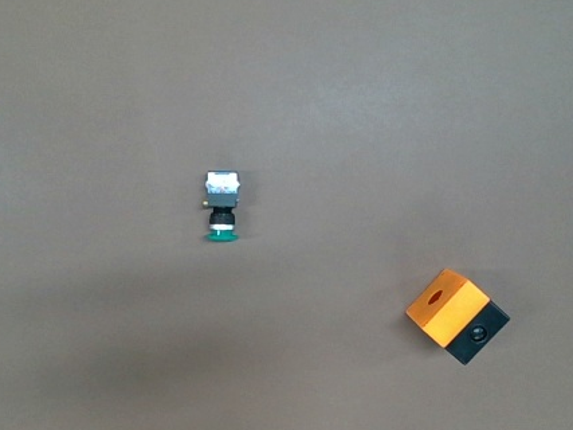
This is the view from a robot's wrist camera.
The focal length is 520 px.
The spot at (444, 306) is 7 cm above the table.
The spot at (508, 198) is 0 cm above the table.
